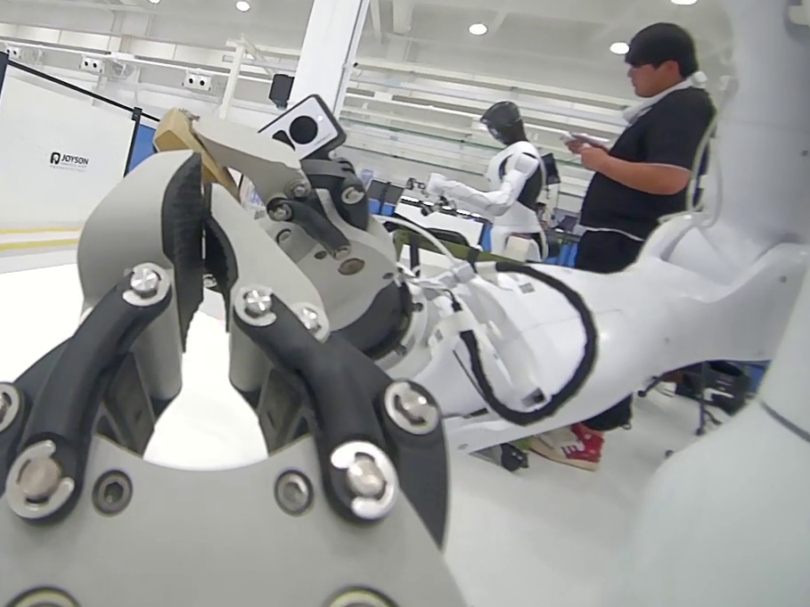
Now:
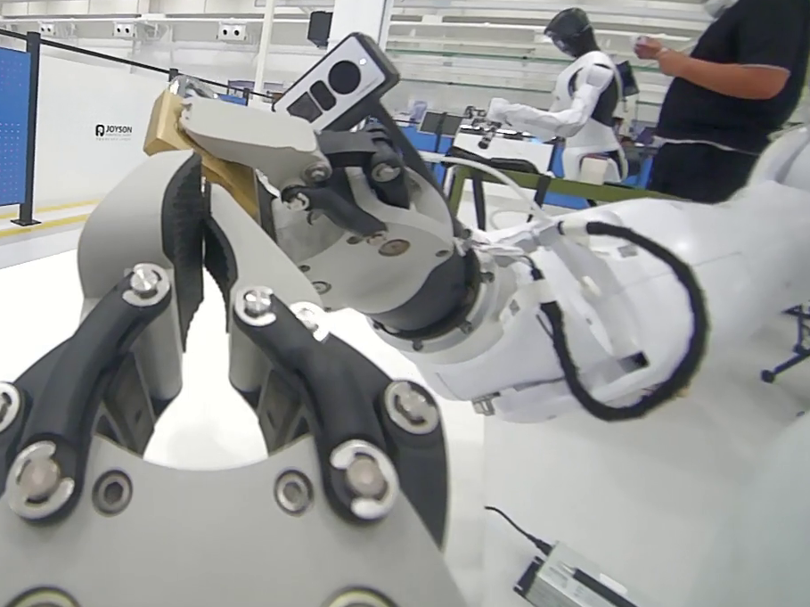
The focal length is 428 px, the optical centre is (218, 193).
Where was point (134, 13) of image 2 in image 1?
[103, 50]
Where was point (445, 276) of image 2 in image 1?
[387, 300]
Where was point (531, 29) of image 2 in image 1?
[469, 116]
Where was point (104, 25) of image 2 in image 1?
[72, 56]
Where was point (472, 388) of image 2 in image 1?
hidden
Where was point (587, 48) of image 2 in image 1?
[517, 138]
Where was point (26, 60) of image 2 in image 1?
out of view
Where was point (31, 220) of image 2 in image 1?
out of view
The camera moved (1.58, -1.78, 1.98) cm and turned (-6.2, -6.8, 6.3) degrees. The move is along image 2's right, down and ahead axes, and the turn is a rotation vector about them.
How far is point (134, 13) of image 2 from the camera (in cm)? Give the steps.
Match in image 1: (103, 50)
Lens distortion: small
Without the rotation = (103, 50) rotated by (6.2, 6.8, -6.3) degrees = (135, 12)
Parallax in x = 135 − 134 = 1 px, too small to triangulate
Depth by eye ≈ 696.2 cm
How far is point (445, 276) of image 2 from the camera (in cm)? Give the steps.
Match in image 1: (387, 300)
Lens distortion: small
Without the rotation = (387, 300) rotated by (6.2, 6.8, -6.3) degrees = (454, 234)
Parallax in y = 234 − 276 = -42 px
Pixels from centre = 234 − 193 = 41 px
Depth = (focal length × move down − pixels from centre × move ahead) / parallax = (428 × (-1.78) − 41 × 1.98) / (-42) = (-761.84 − 81.18) / (-42) = -843.02 / (-42) = 20.1 cm
